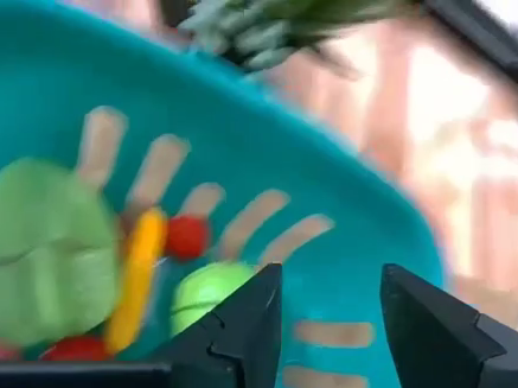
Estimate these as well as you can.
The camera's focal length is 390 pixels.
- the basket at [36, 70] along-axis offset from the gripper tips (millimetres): 41
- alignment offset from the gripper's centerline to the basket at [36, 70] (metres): left: 0.101; up: 0.058
